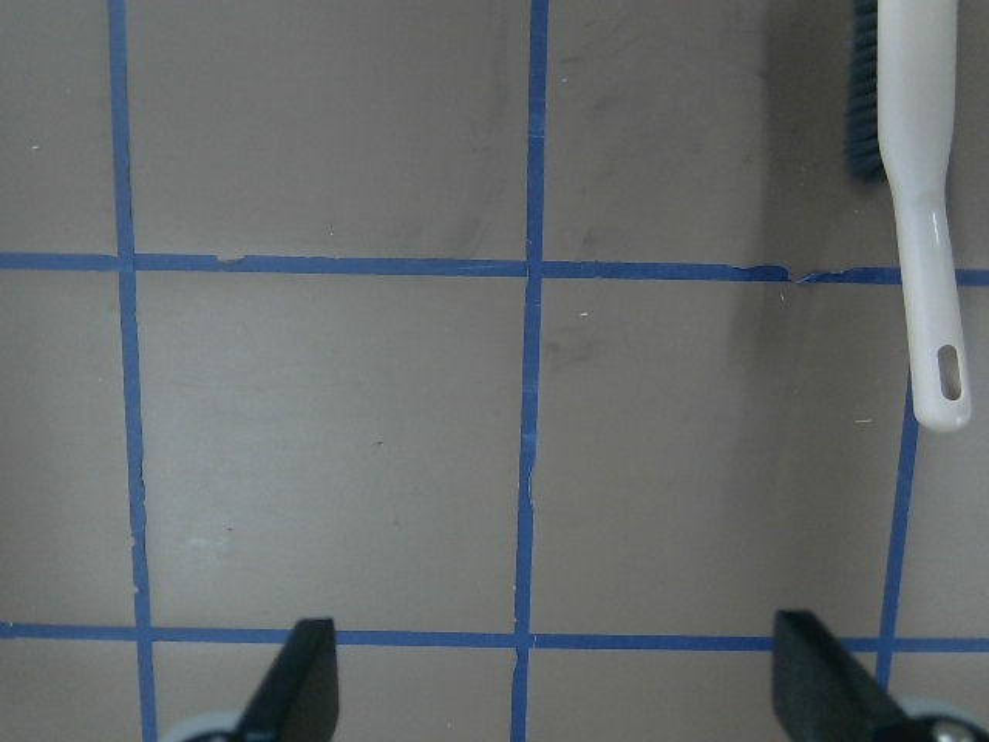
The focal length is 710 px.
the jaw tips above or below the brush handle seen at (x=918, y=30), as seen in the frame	below
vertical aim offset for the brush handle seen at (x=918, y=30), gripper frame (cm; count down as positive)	-21.2
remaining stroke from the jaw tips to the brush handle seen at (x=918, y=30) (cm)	21.9
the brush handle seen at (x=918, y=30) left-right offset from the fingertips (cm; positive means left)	-20.1
